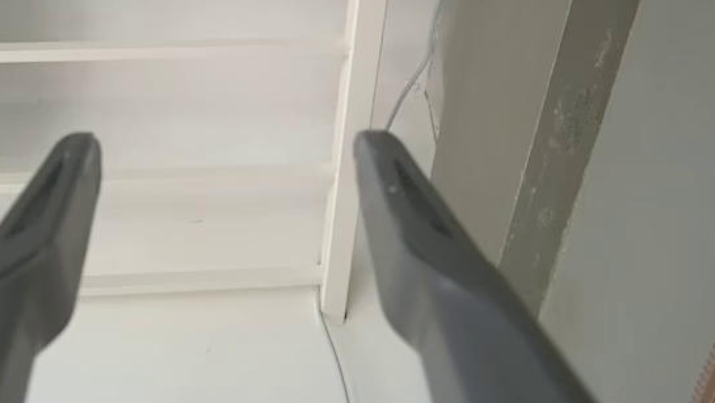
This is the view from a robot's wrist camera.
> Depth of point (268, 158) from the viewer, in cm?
109.0
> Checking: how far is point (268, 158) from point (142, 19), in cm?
31.5
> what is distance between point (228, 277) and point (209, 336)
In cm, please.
10.4
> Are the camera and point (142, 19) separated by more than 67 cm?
yes
